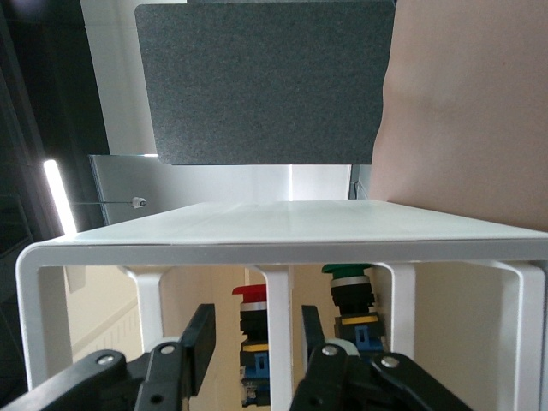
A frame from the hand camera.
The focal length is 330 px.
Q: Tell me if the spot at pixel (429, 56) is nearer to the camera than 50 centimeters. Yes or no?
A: Yes
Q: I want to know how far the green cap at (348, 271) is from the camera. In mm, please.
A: 238 millimeters
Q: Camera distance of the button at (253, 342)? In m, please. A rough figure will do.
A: 0.22 meters
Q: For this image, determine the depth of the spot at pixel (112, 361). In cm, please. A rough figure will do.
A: 11 centimeters
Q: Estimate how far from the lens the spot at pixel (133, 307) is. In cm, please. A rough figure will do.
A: 27 centimeters
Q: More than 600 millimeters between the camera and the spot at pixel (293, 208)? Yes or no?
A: No
